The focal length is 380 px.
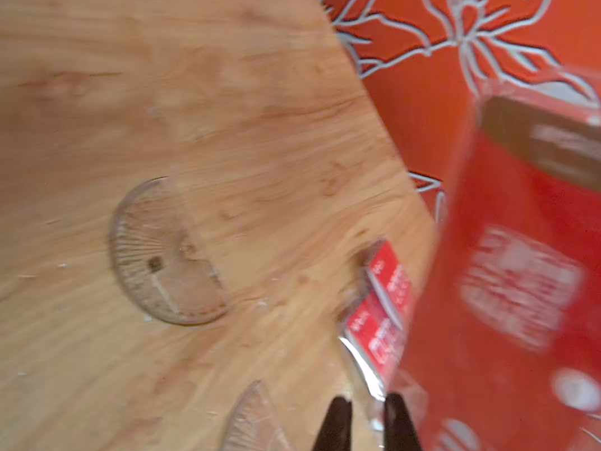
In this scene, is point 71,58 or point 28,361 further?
point 71,58

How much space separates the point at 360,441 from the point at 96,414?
0.196m

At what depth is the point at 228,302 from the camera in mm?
282

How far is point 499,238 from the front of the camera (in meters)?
0.138

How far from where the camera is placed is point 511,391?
14.4 centimetres

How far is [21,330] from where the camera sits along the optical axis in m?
0.211

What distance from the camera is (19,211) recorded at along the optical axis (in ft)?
0.742

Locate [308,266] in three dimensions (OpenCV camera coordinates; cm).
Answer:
(1.1, 3.3, 34.2)

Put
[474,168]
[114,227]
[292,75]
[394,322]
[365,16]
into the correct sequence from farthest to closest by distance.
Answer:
[365,16]
[292,75]
[394,322]
[114,227]
[474,168]

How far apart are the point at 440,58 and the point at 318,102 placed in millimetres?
218

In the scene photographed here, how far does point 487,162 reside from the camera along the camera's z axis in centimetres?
13.8

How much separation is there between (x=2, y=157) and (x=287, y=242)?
0.187m

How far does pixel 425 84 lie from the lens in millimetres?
536

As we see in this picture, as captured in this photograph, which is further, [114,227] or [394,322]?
[394,322]

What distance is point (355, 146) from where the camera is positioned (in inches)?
18.02

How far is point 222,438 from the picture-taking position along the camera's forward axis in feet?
0.823

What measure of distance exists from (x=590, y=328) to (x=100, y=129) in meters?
0.287

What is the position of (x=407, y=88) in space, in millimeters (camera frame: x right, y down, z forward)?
(169, -199, 555)

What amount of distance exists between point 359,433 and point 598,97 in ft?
1.489

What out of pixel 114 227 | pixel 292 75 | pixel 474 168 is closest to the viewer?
pixel 474 168

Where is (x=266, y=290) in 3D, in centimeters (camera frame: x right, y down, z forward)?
(-2.3, 4.7, 30.6)

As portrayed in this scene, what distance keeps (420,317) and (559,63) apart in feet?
1.444

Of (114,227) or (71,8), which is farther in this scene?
(71,8)
